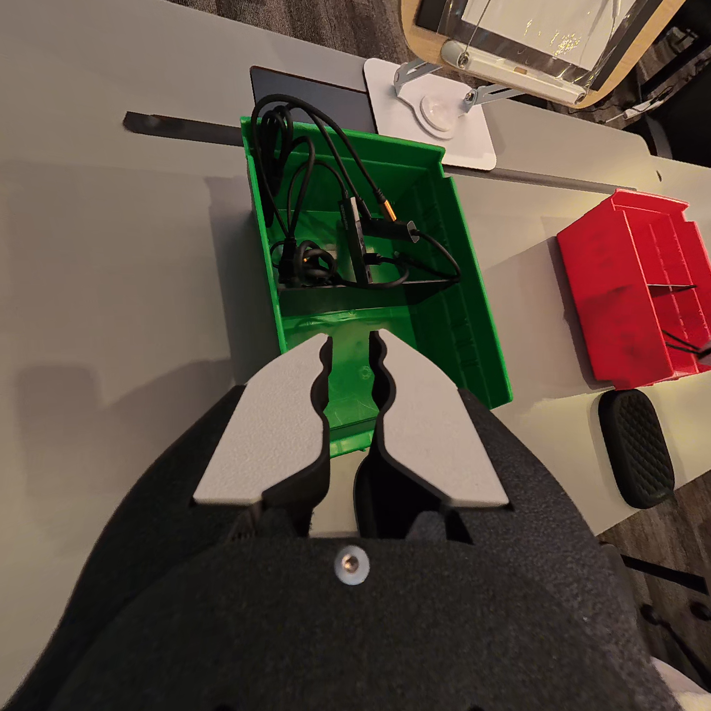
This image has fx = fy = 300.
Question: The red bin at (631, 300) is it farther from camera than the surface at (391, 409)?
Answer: Yes.

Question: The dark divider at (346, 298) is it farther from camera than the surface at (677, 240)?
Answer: No.

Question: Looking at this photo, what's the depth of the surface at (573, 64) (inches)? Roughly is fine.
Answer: 14 inches.

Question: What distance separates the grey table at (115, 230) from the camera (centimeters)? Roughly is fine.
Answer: 29 centimeters.

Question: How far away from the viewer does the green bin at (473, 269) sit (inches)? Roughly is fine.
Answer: 12 inches.

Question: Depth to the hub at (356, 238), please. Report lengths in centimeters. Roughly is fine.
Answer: 32 centimeters.

